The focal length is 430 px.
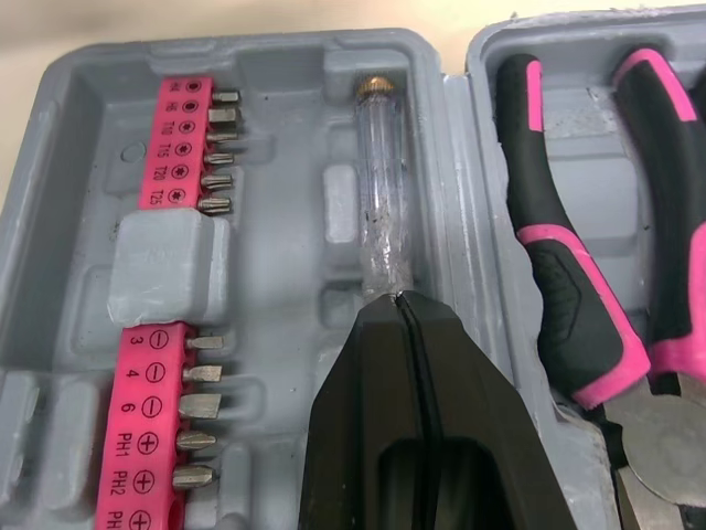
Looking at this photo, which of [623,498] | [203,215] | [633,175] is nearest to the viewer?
[623,498]

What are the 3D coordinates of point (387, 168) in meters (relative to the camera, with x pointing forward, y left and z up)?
(0.125, -0.009, 0.028)

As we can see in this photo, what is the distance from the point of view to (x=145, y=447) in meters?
0.094

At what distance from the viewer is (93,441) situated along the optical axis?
97mm

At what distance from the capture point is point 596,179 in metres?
0.134

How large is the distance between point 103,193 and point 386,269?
95 millimetres

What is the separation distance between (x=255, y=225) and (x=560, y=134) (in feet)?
0.336

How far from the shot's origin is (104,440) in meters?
0.099

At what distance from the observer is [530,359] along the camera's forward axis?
98 millimetres

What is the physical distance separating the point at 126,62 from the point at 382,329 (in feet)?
0.400

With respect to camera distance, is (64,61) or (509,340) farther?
(64,61)

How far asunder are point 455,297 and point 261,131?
0.085 metres

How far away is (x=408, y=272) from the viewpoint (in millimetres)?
111

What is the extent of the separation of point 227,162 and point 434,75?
2.67 inches

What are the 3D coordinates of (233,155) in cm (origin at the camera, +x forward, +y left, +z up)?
(13.6, 3.9, 3.5)

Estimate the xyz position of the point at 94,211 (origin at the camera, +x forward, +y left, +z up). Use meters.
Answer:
(0.133, 0.081, 0.017)

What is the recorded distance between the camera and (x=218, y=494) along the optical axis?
101mm

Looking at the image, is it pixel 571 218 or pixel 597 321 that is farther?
pixel 571 218

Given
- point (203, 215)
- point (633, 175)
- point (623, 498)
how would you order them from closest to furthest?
point (623, 498), point (203, 215), point (633, 175)

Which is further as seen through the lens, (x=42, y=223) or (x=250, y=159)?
(x=250, y=159)

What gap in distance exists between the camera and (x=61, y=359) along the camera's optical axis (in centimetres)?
11.3

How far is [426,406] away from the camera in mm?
61

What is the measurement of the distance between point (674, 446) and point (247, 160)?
5.27 inches
